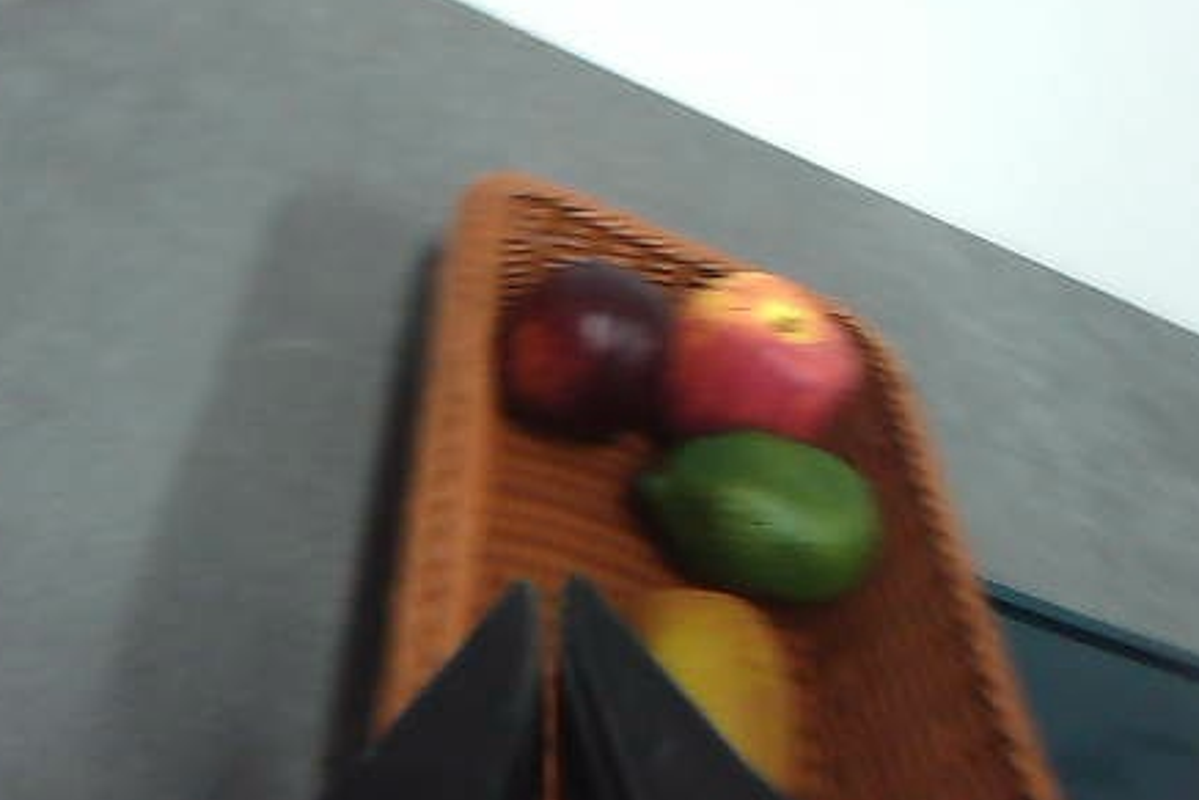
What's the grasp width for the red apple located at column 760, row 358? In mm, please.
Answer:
71 mm wide.
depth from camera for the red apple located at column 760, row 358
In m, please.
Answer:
0.440 m.
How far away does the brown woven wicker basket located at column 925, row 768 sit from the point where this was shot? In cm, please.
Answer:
About 37.4 cm from the camera.
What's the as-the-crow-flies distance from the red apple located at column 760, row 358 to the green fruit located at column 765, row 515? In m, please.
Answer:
Looks like 0.061 m.
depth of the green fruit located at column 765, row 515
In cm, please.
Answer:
Depth: 40.5 cm.
